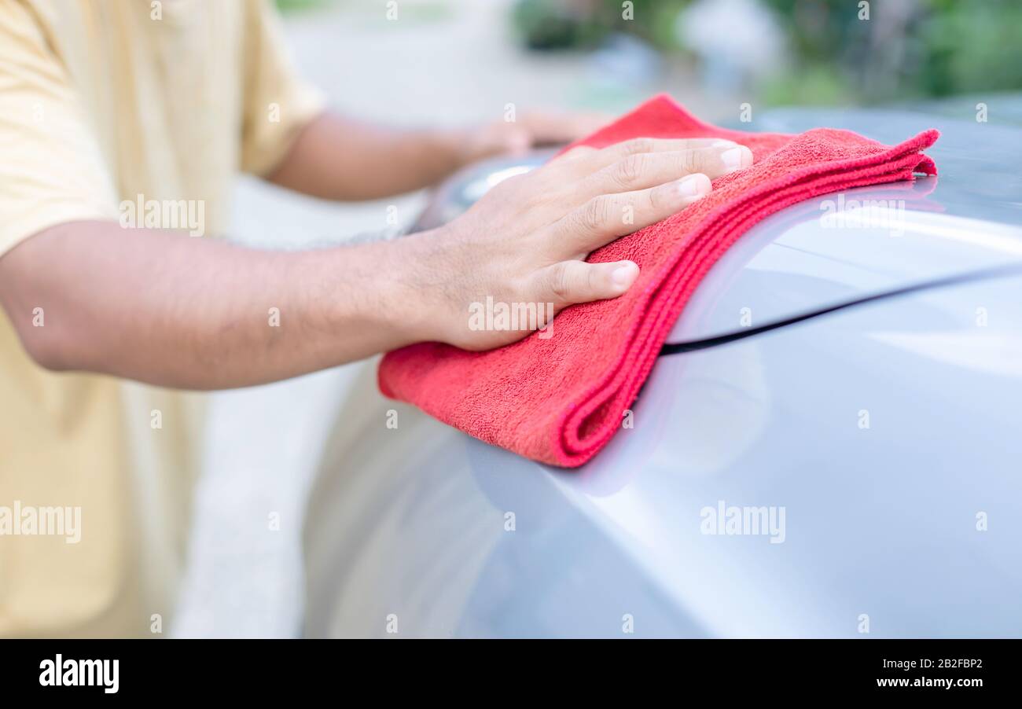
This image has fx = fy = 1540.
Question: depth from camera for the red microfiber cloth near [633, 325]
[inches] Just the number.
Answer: 30.2

